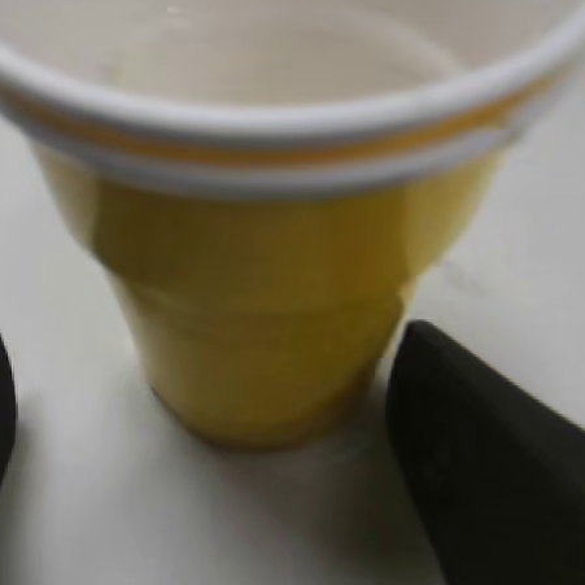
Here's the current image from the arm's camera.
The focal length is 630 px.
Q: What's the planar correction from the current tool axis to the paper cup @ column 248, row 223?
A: Right 0.3 cm; up 5.1 cm
